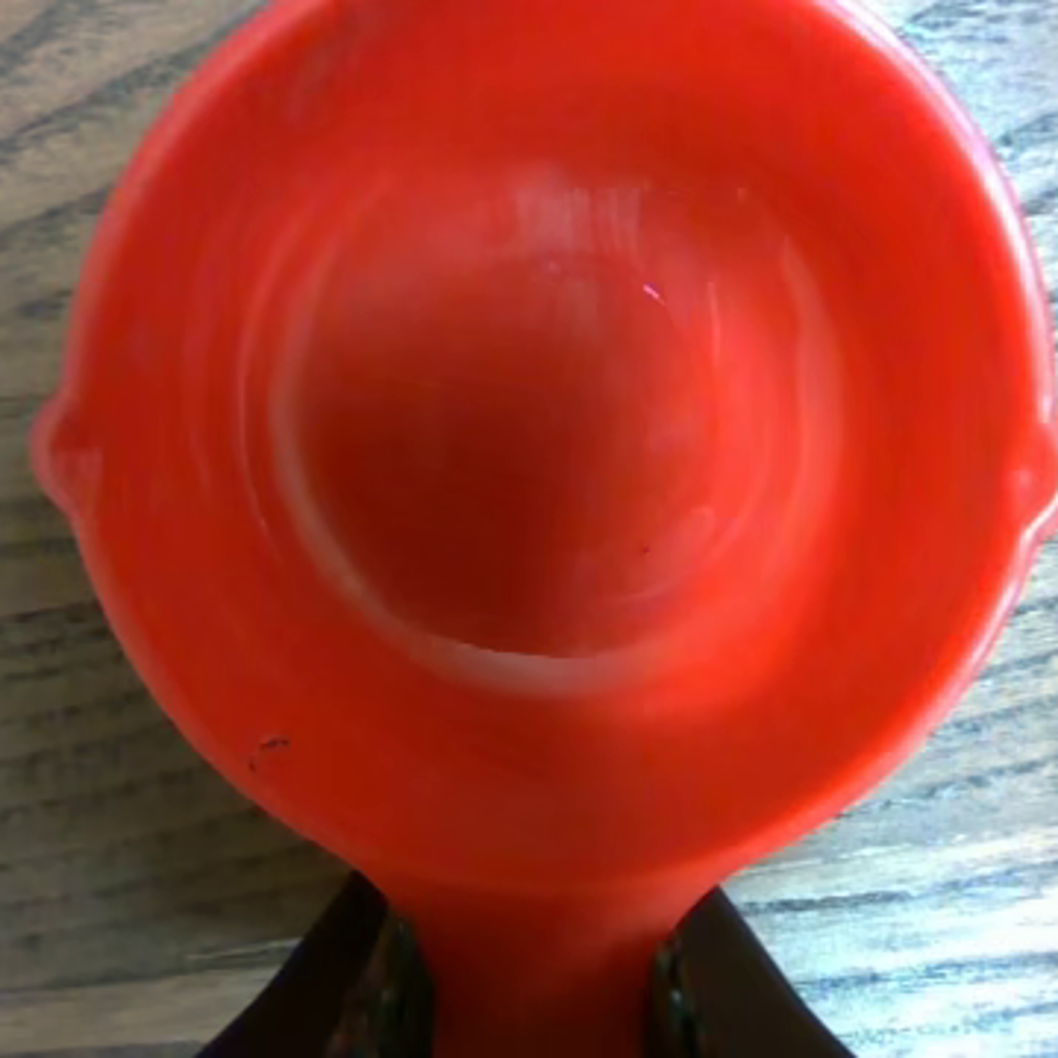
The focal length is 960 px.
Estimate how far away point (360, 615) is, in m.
0.089
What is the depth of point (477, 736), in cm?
8.7
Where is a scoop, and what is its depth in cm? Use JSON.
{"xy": [559, 456], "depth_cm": 8.9}
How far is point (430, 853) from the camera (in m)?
0.076
